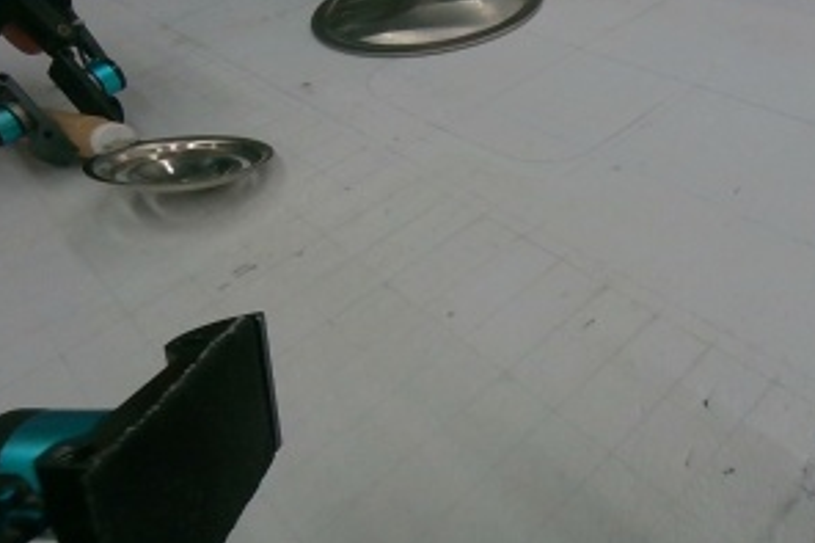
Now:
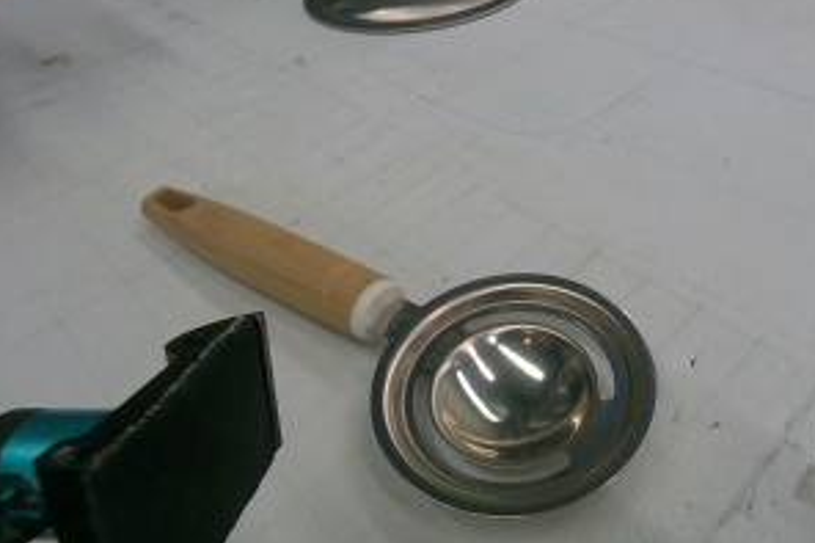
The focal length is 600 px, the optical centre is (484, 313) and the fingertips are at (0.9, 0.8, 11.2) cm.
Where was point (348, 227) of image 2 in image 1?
[353, 258]
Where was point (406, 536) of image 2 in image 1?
out of view
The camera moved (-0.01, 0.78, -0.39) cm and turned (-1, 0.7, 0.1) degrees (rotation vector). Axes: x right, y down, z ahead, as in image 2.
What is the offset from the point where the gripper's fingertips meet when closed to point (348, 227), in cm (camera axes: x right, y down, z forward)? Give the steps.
Match in image 1: (353, 258)
Lens distortion: small
Corrected for the turn = (353, 258) rotated by (1, -0.7, -0.1) degrees = (345, 247)
Shift in y = 247 - 227 = 20 px
Pixels from centre = 247 - 313 = -66 px
Depth = (focal length * move down - pixels from centre * move ahead) / shift = (600 * 0.78 - (-66) * (-0.39)) / 20 = (468 - 25.74) / 20 = 442.26 / 20 = 22.1 cm
Right of the camera = (x - centre x) * depth / focal length = (348 - 484) * 22.1 / 600 = -5.0 cm
Down from the camera = (y - centre y) * depth / focal length = (227 - 313) * 22.1 / 600 = -3.2 cm
From the fingertips = (right, down, depth) - fingertips = (-5.0, -3.2, 22.1) - (0.9, 0.8, 11.2) = (-5.9, -4.0, 10.9) cm
If I closed now, would that point be between the fingertips? no
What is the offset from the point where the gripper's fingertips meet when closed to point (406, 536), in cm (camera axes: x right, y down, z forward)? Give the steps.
Match in image 1: out of view, so can't triangulate
Estimated depth ~ 14.2 cm
Right of the camera = (x - centre x) * depth / focal length = (406 - 484) * 14.2 / 600 = -1.8 cm
Down from the camera = (y - centre y) * depth / focal length = (536 - 313) * 14.2 / 600 = 5.3 cm
From the fingertips = (right, down, depth) - fingertips = (-1.8, 5.3, 14.2) - (0.9, 0.8, 11.2) = (-2.7, 4.5, 3.0) cm
If I closed now, would that point be between the fingertips? no
